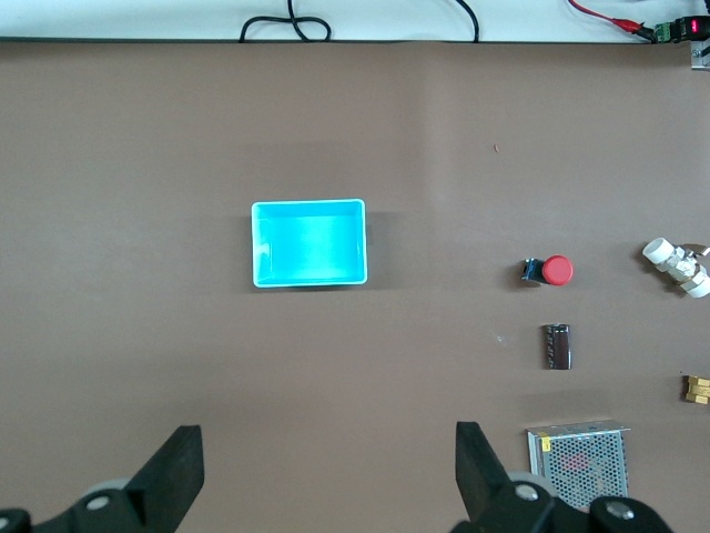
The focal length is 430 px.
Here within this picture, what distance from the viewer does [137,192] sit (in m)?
0.616

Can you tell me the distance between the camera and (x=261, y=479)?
0.606m

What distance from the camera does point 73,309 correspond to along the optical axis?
0.610m

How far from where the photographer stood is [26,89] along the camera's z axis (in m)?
0.619

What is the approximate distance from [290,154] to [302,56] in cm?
14.7

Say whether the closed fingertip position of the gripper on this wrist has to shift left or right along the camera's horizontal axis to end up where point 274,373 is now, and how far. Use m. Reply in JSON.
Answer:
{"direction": "left", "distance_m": 0.109}

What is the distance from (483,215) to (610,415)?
1.120 feet

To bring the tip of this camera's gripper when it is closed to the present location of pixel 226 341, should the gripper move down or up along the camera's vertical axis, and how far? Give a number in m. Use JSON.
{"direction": "down", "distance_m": 0.038}

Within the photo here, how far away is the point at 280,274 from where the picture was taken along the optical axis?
24.18 inches

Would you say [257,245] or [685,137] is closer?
[257,245]

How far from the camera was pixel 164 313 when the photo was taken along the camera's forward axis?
612 millimetres

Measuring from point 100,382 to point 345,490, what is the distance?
381 millimetres

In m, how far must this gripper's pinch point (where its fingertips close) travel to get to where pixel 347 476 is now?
0.499

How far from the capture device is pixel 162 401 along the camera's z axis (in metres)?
0.608

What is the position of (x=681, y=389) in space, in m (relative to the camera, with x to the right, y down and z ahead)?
(0.467, 0.170, 0.616)

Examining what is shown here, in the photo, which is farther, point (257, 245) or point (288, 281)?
point (288, 281)

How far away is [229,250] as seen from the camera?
0.615m

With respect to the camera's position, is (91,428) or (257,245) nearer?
(257,245)

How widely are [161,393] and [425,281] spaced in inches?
16.09

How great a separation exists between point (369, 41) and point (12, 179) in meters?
0.554

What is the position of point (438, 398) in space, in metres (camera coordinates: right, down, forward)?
(0.115, 0.181, 0.612)

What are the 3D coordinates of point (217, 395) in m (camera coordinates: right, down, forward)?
(-0.200, 0.177, 0.609)

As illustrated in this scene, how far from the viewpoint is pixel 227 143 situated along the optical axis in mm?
619

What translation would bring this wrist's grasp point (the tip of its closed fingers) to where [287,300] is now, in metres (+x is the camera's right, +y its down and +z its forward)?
(-0.090, -0.021, 0.450)

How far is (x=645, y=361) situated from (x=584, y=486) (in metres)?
0.199
